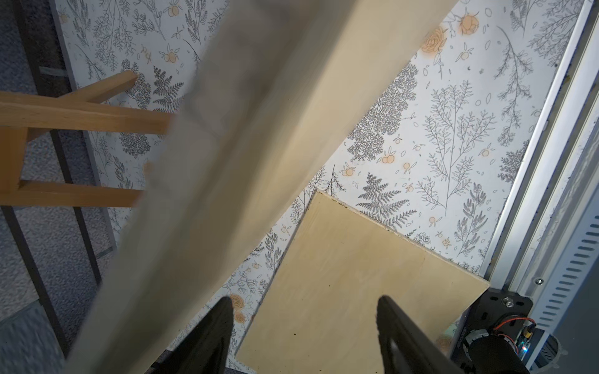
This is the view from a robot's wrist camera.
### Could you estimate how far the pale plywood board @ [350, 261] is from the fingertips of the gripper? No need to be exact.
29 cm

